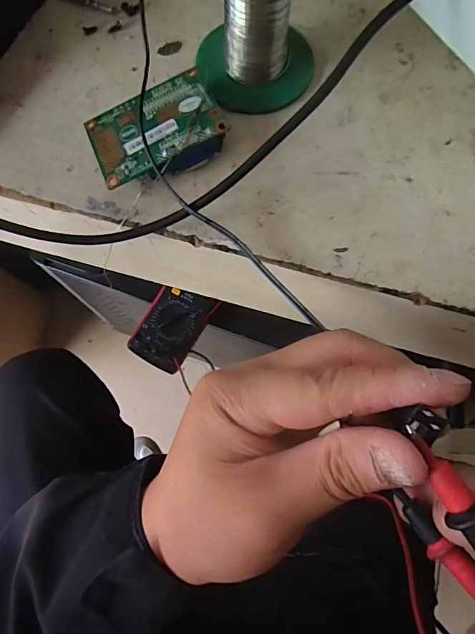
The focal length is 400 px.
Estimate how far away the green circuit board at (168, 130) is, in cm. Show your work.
Endpoints: (99, 167), (218, 107)
Real span ~ 7.1 cm
Span in the image = sqrt((218 - 99)**2 + (167 - 107)**2) = 133 px
Depth = focal length * real span / span in the image = 400 * 7.1 / 133 = 21.4 cm
